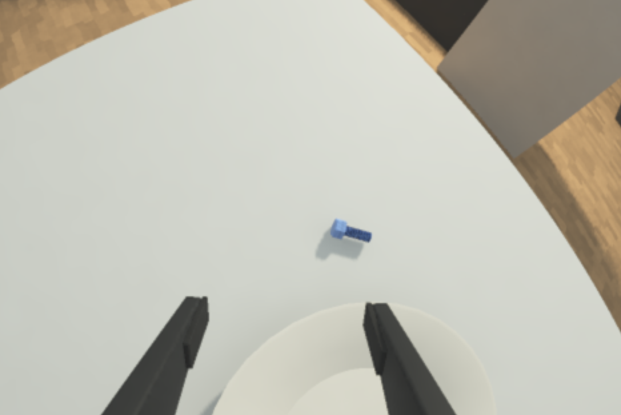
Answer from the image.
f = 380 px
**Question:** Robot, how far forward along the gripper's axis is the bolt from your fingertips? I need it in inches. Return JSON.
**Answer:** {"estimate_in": 5}

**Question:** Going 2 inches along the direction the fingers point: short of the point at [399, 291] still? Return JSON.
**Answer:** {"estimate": true}

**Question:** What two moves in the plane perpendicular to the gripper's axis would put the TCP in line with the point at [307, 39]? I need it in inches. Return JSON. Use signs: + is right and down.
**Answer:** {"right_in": 1, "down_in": -5}

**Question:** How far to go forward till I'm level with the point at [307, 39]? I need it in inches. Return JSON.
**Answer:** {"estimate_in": 9}

